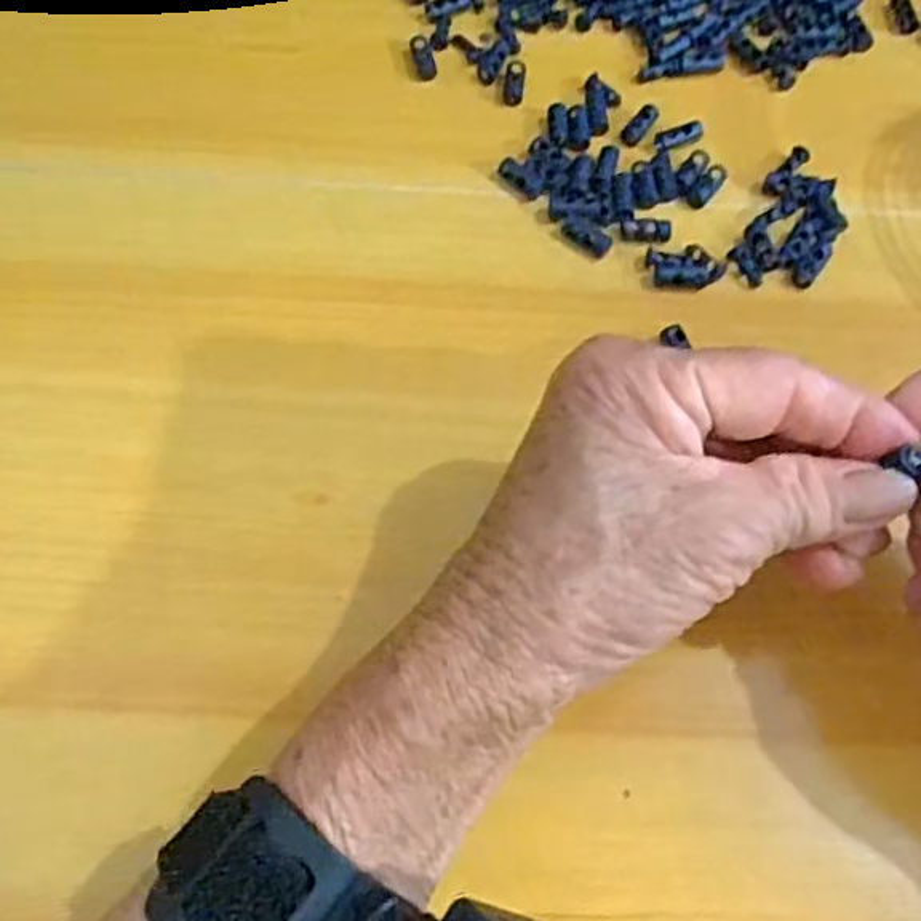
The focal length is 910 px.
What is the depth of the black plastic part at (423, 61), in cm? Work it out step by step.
Edges: (418, 35), (429, 81)
Actual size ≈ 1.9 cm
Apparent size = √((429 - 418)² + (81 - 35)²) = 47 px
Depth = focal length × actual size / apparent size = 910 × 1.9 / 47 = 36.8 cm
